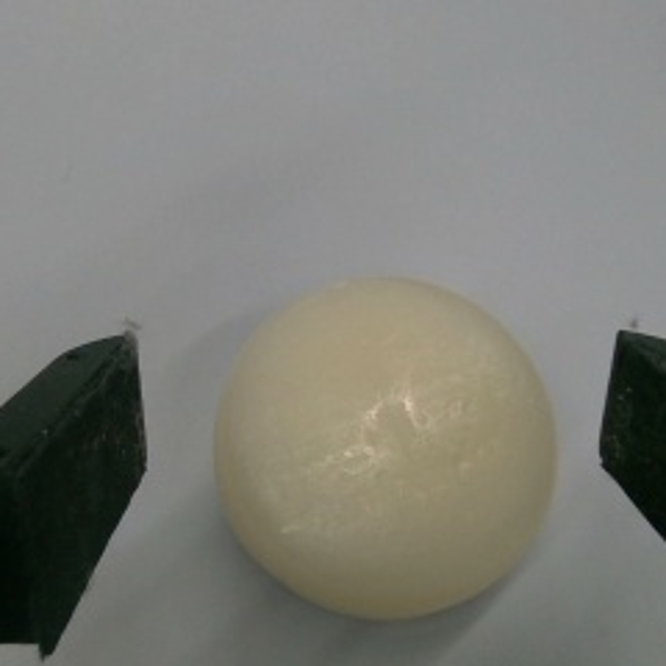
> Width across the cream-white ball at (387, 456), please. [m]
0.063 m
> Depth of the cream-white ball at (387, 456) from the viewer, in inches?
4.2 in
